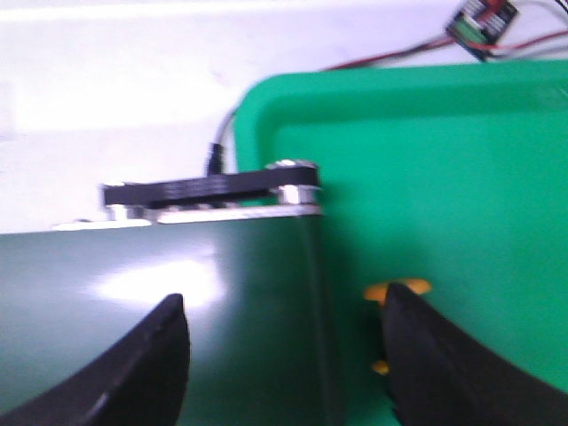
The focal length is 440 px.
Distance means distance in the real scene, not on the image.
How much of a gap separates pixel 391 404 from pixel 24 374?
7.69 inches

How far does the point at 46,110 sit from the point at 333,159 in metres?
0.189

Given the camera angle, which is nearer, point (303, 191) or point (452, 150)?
point (303, 191)

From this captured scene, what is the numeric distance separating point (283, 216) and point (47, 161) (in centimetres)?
16.6

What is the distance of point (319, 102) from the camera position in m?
0.270

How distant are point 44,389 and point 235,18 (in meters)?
0.248

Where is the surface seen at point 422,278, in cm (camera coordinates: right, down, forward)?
(8.9, 4.8, 27.7)

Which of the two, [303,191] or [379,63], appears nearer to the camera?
[303,191]

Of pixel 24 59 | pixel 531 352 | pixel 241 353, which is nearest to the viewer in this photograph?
pixel 241 353

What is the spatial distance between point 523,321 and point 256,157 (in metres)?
0.194

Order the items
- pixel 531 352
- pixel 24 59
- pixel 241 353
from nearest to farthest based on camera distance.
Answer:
pixel 241 353
pixel 531 352
pixel 24 59

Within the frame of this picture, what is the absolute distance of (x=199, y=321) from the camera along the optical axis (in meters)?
0.201

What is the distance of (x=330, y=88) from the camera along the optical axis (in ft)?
0.864

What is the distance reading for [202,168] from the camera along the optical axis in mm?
282

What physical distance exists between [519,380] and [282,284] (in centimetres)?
14.0

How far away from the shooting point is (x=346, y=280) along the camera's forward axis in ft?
0.900

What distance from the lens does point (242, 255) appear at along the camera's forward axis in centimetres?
20.7

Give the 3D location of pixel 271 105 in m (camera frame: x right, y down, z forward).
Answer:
(-0.006, -0.059, 0.263)

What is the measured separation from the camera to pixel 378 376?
0.871 feet

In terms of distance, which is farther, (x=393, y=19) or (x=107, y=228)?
(x=393, y=19)

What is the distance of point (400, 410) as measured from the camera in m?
0.104

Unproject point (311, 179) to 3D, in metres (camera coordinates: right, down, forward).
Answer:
(0.015, -0.011, 0.216)

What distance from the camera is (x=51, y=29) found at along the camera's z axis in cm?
29.6
